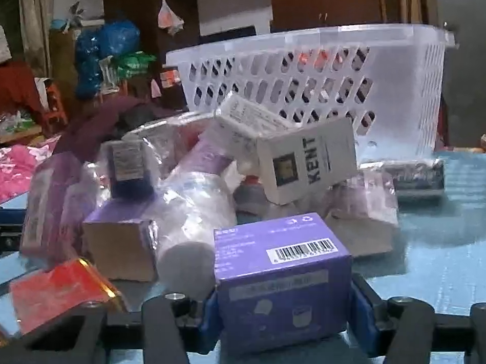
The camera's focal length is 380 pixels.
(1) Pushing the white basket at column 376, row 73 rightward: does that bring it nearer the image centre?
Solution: no
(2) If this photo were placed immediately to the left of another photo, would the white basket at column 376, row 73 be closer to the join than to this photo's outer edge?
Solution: yes
